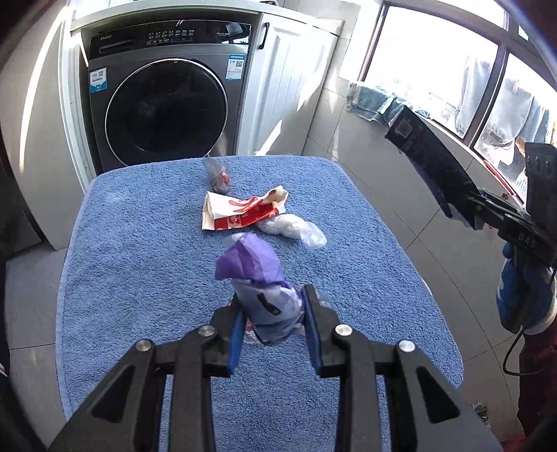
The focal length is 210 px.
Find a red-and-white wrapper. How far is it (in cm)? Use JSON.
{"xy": [223, 212], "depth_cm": 29.4}
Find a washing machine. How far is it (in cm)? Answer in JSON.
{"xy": [165, 83], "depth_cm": 51.7}
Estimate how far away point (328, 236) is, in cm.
34.7
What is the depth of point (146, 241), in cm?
26.8
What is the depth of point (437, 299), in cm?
64.8
